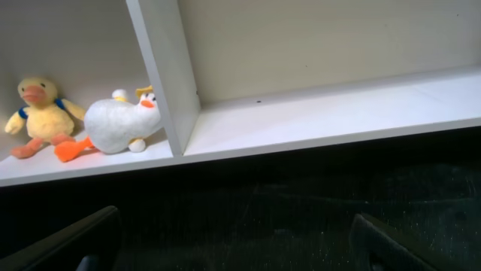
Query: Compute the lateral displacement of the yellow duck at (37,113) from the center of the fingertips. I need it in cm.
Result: 33.2 to the left
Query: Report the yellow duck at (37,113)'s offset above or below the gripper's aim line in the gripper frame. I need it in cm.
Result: 7.9 down
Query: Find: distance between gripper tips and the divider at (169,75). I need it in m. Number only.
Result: 0.250
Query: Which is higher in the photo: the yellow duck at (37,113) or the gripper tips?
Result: the yellow duck at (37,113)
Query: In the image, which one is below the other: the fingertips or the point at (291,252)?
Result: the point at (291,252)
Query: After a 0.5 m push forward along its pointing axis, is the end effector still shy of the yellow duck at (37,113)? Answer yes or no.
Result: no
